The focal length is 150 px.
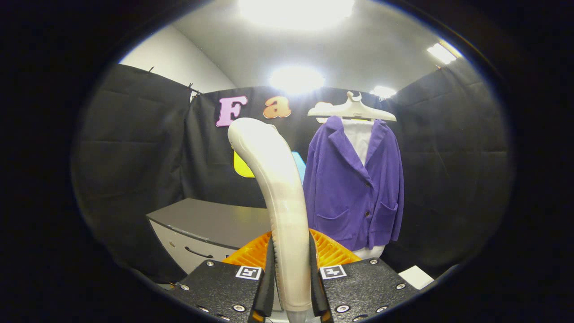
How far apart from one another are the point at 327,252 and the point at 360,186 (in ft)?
1.28

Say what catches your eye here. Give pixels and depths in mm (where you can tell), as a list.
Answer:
- white hanger (351, 110)
- garment steamer (278, 197): 113 mm
- purple jacket (354, 188): 432 mm
- white garment (359, 137): 471 mm
- dark grey cabinet (210, 222)

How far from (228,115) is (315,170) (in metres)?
0.95

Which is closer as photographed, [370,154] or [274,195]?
[274,195]

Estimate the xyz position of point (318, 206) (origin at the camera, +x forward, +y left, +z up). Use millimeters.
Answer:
(432, -85, -136)

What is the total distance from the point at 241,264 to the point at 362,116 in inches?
25.31

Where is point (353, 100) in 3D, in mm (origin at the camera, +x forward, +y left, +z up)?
(522, -265, 326)

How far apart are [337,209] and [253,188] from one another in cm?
72.9

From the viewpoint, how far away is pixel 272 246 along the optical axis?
0.335ft

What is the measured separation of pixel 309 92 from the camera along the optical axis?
1.05m

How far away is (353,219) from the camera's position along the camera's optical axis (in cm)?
42.1

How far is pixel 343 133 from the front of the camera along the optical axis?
461 mm

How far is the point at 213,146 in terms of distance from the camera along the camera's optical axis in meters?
1.00

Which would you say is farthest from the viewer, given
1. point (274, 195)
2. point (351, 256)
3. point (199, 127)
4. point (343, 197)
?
point (199, 127)

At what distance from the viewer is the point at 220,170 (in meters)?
1.00

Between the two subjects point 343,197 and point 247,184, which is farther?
point 247,184

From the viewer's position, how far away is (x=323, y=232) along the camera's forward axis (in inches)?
17.11

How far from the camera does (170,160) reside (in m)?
0.86
